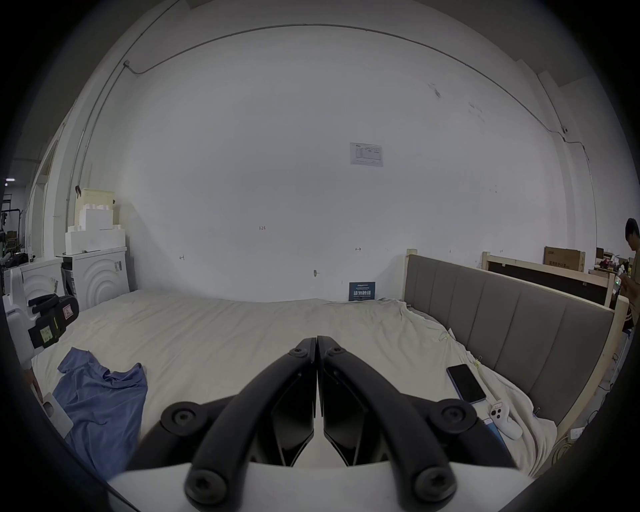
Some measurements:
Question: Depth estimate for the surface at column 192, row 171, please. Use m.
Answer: The depth is 1.075m.

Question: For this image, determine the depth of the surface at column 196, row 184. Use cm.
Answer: 109.0cm, roughly.

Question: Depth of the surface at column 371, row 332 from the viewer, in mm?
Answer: Looks like 741mm.

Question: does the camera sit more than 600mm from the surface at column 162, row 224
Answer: yep

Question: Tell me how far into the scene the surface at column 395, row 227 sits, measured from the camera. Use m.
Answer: 1.185m, roughly.

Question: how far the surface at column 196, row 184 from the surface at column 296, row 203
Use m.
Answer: Somewhere around 0.749m.

